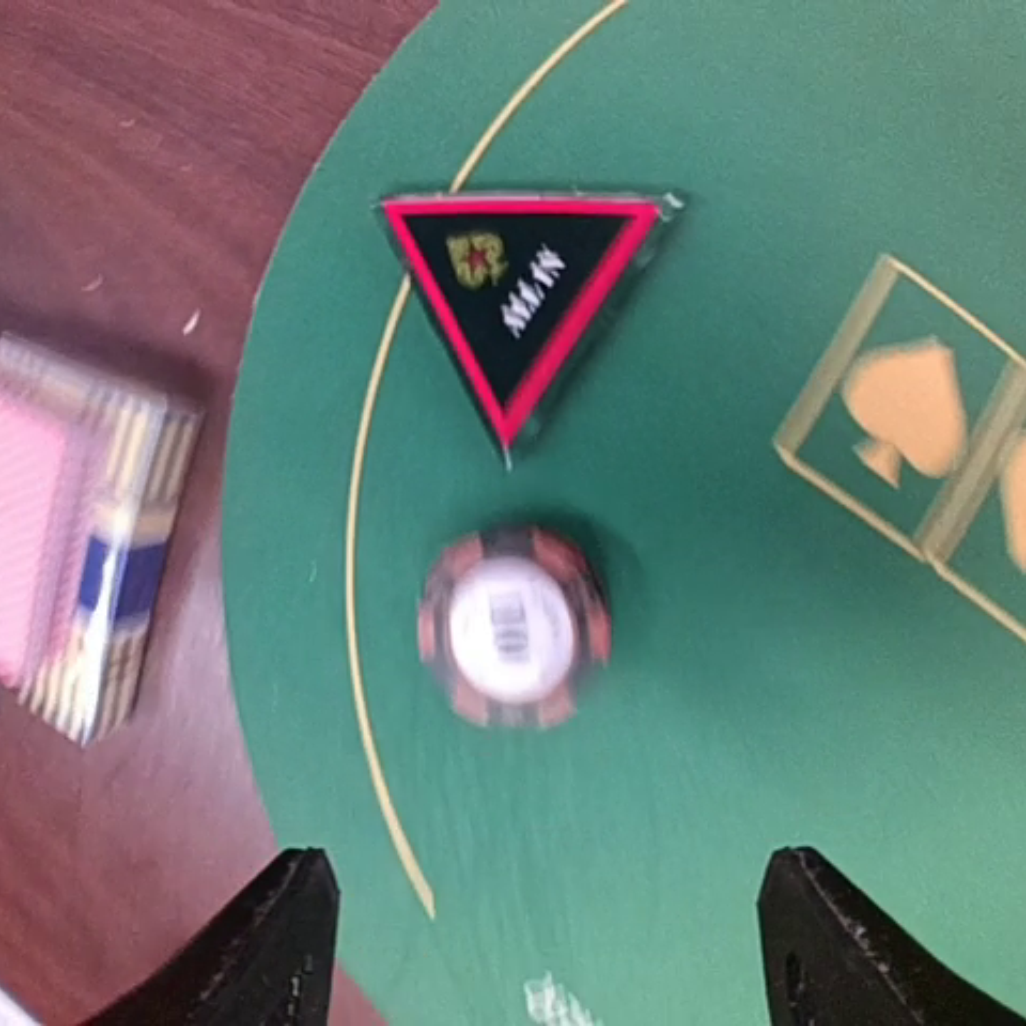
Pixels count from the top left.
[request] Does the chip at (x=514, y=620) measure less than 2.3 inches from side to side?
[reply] yes
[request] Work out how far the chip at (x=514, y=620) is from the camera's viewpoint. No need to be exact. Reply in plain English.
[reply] Its depth is about 6 inches.
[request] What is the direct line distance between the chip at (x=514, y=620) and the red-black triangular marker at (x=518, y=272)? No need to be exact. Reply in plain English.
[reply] Around 3 inches.
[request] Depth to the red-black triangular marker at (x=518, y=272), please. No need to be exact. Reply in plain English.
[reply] It's 6 inches away.
